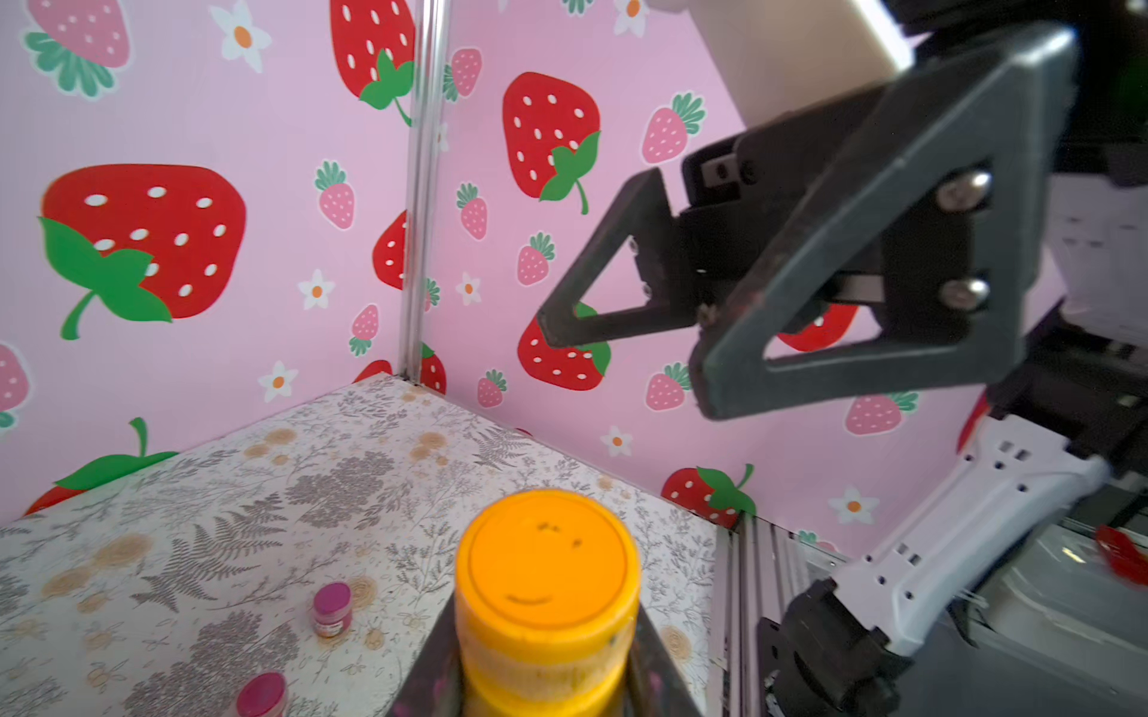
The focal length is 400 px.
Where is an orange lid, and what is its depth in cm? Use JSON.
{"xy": [546, 575], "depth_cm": 6.6}
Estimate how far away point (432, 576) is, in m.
0.455
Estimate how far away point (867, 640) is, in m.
0.331
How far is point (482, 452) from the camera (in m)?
0.668
